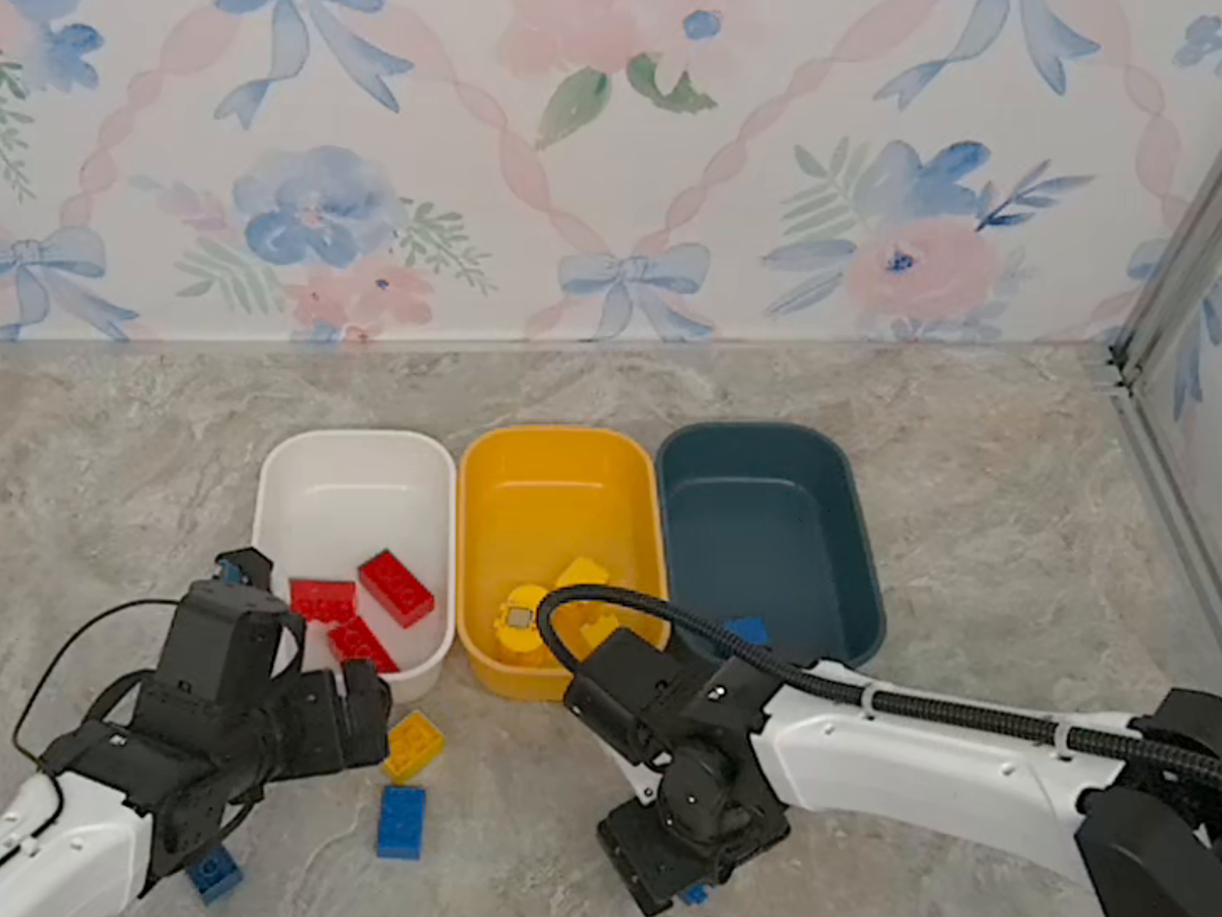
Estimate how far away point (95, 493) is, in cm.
112.4
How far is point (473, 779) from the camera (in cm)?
94.9
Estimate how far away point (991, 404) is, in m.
1.197
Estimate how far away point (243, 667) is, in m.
0.687
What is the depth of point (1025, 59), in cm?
103.0
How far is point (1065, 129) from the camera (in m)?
1.078
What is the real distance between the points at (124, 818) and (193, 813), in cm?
4.7
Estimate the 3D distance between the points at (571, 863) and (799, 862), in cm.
16.5
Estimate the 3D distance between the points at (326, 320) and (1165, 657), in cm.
79.9
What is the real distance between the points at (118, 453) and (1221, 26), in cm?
98.9
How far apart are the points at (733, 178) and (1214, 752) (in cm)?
73.2
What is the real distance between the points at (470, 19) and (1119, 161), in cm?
58.4
